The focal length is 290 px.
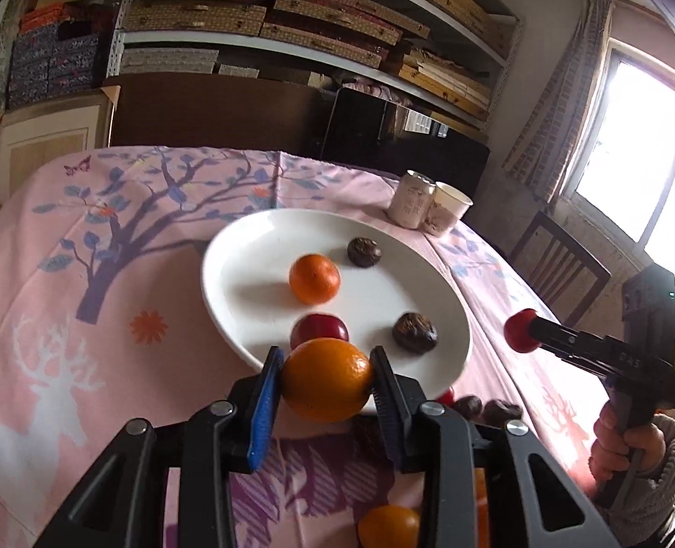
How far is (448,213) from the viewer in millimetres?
464

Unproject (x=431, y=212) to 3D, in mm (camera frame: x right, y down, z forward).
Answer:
(167, -109, 484)

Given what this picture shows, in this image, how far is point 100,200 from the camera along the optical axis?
0.917 feet

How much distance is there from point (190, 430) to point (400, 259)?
314 mm

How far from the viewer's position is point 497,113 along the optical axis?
1329mm

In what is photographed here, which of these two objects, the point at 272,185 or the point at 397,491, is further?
the point at 272,185

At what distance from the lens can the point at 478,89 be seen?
121.8 cm

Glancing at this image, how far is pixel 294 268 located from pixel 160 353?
0.128 m

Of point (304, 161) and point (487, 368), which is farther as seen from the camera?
point (304, 161)

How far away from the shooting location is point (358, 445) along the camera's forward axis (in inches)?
6.82

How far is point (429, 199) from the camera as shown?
1.509ft

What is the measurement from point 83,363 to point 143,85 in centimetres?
109.2

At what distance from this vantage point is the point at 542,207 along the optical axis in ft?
3.867

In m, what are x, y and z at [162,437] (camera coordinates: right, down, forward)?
(-0.052, 0.049, 0.064)

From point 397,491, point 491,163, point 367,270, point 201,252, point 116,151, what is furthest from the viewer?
point 491,163

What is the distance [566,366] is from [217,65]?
1362 millimetres

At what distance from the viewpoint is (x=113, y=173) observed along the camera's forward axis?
33.2 cm

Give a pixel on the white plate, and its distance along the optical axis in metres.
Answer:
(236, 238), 0.266 metres
